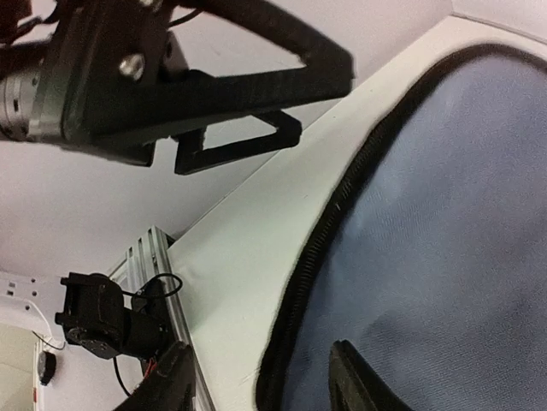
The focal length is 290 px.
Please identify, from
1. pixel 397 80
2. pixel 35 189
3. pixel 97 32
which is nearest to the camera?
pixel 97 32

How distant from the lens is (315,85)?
82mm

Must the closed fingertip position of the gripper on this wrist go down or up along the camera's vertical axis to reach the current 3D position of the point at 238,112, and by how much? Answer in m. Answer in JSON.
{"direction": "up", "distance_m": 0.077}

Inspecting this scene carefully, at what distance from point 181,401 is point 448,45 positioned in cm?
57.0

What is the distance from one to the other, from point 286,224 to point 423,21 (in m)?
0.485

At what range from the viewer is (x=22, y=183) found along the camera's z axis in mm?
336

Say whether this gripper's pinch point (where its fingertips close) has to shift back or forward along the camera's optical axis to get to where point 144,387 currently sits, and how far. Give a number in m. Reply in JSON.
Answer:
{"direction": "back", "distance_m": 0.031}

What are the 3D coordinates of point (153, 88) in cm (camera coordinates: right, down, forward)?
(-3.0, -3.0, 6.9)

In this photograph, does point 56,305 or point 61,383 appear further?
point 61,383

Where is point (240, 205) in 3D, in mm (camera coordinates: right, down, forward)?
(-40, 0, 445)

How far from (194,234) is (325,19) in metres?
0.401

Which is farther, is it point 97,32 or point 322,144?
point 322,144

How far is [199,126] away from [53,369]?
0.722 m

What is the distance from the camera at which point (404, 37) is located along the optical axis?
454mm

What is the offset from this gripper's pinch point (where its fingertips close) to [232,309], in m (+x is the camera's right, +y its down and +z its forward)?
(-0.046, 0.078, 0.257)

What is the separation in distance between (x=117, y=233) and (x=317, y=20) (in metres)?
0.472

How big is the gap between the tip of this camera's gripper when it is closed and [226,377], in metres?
0.260

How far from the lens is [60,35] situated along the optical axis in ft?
0.197

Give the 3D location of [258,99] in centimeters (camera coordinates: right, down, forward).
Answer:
(-0.2, -3.0, 7.9)

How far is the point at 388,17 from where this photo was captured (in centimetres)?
42.0

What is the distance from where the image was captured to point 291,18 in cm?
7.8

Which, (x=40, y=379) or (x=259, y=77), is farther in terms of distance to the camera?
(x=40, y=379)

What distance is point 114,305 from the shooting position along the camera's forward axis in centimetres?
28.9

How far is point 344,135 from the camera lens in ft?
1.336

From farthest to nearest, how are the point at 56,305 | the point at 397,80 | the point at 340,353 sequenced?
the point at 397,80
the point at 56,305
the point at 340,353

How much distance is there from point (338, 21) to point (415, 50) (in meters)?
0.150

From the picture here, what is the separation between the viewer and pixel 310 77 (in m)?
0.082
